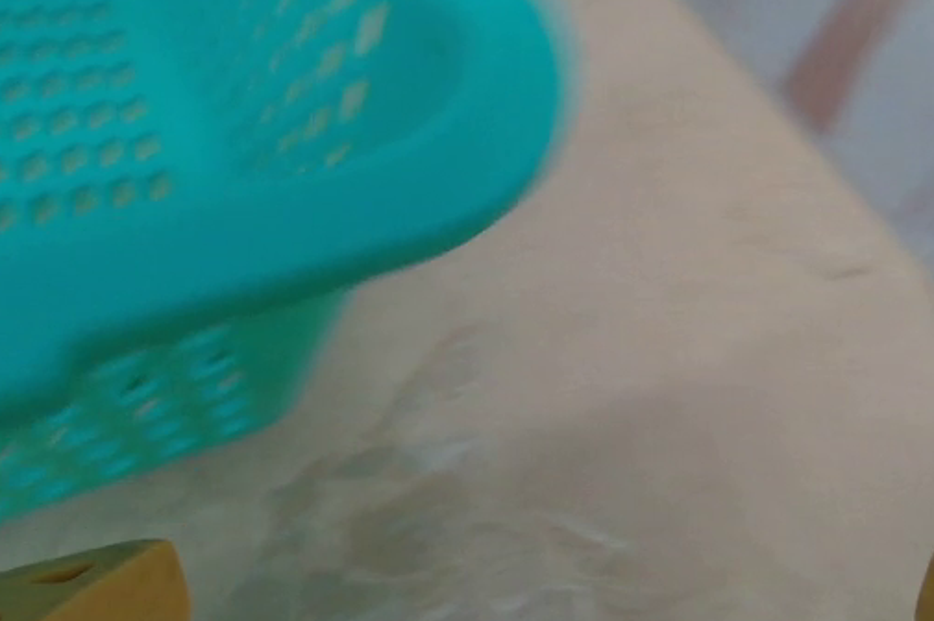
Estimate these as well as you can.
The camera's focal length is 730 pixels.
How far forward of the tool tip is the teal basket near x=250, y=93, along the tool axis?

Approximately 11.3 centimeters

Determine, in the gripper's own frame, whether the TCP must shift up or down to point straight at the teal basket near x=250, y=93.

Up

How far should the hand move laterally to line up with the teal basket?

Left 7.4 centimeters

